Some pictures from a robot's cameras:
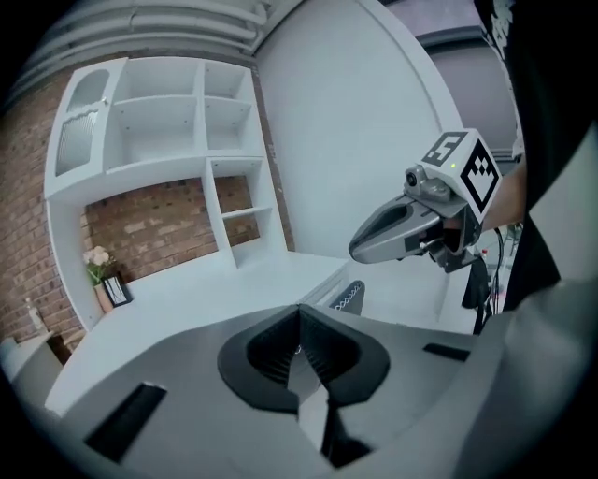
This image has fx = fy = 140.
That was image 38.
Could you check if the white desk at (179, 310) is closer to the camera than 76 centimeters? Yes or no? yes
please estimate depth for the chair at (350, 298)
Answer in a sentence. I'd say 23.2 centimeters.
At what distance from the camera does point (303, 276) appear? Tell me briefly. Depth: 45.9 centimeters.
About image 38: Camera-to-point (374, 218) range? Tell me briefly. Close to 18.0 centimeters.
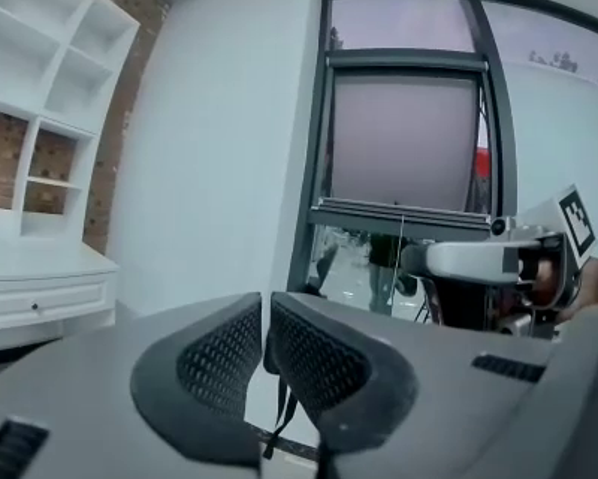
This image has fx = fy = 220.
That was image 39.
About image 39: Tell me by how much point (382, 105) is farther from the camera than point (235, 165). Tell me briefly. About 15.5 centimeters further away.
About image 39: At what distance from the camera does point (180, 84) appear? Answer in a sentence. It's roughly 96.5 centimeters from the lens.
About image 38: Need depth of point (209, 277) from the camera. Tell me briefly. Approximately 57.1 centimeters.
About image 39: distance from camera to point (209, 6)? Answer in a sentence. I'd estimate 88.9 centimeters.
